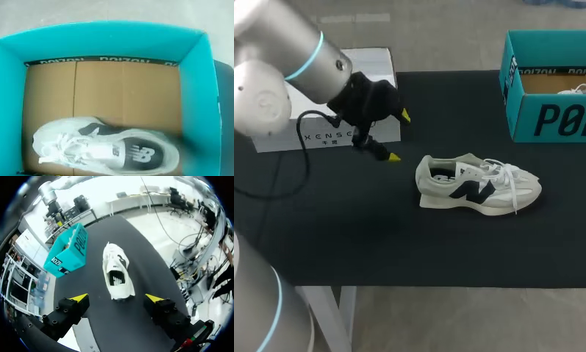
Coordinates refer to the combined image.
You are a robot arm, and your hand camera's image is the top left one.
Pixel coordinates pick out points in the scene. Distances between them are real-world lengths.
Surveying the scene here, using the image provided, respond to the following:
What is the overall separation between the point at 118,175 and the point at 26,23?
50.6 cm

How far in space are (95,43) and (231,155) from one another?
443 mm

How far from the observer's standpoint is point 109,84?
14.59 inches

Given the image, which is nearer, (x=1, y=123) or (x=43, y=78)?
(x=1, y=123)

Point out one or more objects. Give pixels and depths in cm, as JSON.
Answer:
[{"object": "open teal shoebox", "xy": [4, 112], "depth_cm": 27.9}, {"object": "white shoe", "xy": [104, 150], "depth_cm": 25.3}]

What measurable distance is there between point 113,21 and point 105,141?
0.196 metres

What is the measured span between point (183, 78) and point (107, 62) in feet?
0.597

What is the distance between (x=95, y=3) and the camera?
0.445 metres

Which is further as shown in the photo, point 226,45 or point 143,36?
point 226,45

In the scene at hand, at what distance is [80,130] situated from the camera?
281mm

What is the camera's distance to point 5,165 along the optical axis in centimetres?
24.9

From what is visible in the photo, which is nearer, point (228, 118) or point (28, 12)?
point (228, 118)

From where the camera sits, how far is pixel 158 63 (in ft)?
1.248

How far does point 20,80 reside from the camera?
35.2cm

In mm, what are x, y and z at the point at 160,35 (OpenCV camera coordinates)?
(76, -97, 271)

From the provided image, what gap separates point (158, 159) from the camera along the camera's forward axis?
0.264 m

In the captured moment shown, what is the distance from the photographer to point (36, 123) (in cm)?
34.7

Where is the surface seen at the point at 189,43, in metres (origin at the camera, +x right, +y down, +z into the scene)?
(0.137, -0.093, 0.282)
